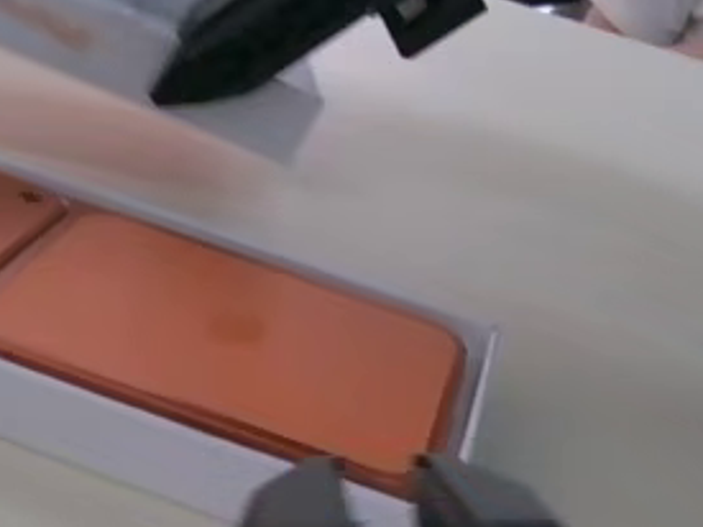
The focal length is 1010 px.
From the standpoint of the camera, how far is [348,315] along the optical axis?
273 mm

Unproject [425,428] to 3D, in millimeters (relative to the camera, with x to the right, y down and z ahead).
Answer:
(17, 39, 237)

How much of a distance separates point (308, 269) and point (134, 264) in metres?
0.05

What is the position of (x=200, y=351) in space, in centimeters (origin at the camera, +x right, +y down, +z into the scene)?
(-3.6, 2.1, 24.1)

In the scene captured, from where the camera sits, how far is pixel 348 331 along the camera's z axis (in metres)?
0.27

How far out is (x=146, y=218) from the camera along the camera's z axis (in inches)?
11.53

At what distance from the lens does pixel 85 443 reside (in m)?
0.23

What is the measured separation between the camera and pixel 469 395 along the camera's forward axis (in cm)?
26.3

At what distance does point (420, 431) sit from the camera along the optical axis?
0.772ft

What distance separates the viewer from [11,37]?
316 mm

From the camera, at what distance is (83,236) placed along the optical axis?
27.6 centimetres

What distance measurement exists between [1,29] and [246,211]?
10.2 centimetres

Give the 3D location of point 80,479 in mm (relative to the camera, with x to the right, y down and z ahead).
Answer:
(-64, 51, 230)

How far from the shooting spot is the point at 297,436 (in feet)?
0.73
